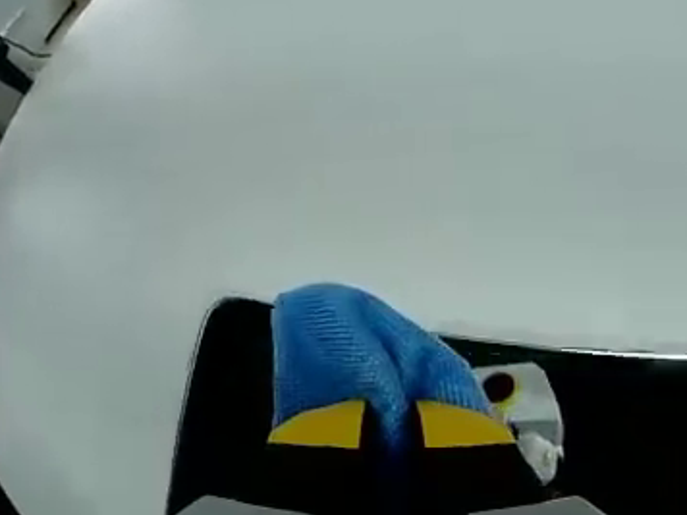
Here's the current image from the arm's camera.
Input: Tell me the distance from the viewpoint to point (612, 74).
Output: 14.6 cm
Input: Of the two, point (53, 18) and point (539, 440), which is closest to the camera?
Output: point (539, 440)
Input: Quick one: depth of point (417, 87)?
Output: 17.9 cm
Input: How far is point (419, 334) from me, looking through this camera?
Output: 11.5 cm
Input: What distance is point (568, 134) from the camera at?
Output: 14.6 cm
